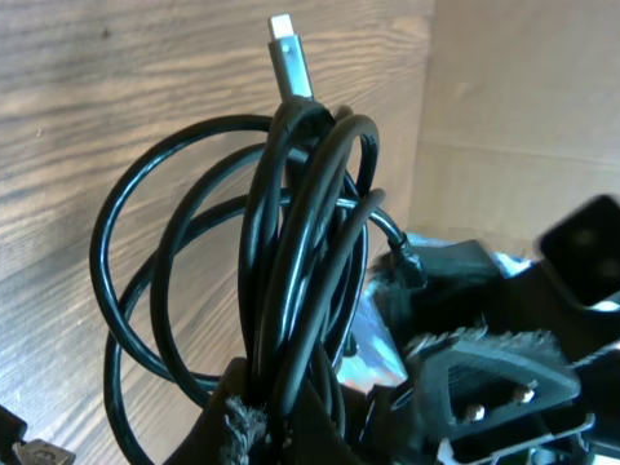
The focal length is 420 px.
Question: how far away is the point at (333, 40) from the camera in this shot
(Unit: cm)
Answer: 41.7cm or so.

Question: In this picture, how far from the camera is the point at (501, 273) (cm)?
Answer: It's 21.7cm away.

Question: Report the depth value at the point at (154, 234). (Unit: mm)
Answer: Roughly 248mm.

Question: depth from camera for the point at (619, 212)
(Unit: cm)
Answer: It's about 19.6cm away.

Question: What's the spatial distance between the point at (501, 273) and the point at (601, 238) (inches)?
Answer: Somewhere around 1.7in.

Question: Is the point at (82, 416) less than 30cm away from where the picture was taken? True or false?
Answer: True.

